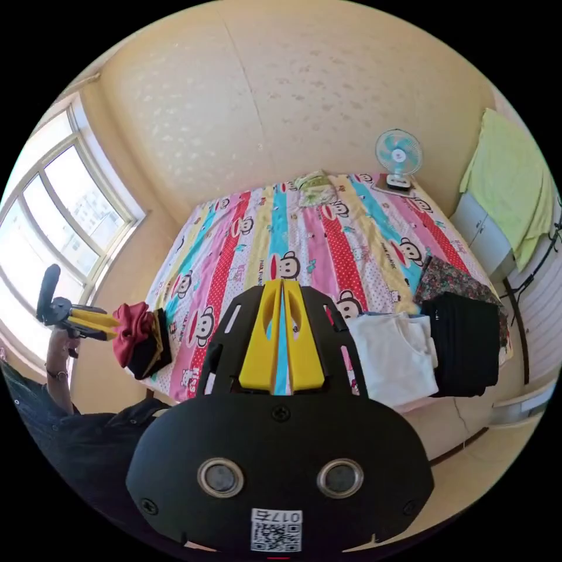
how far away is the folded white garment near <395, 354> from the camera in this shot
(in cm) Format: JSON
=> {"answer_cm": 41.4}
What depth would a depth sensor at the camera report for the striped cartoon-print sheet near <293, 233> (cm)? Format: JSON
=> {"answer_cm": 94.0}
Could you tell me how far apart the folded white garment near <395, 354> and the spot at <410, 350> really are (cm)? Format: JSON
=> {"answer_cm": 5.5}
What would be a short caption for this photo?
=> Gripper facing a bed with clothes
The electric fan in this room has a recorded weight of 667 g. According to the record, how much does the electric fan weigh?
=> The electric fan weighs 667 g.
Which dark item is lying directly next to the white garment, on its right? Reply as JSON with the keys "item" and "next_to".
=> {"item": "folded black garment", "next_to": "white garment"}
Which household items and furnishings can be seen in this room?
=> A bed with a patterned sheet, folded clothes, a fan, a window and a yellow-green cloth are in view.
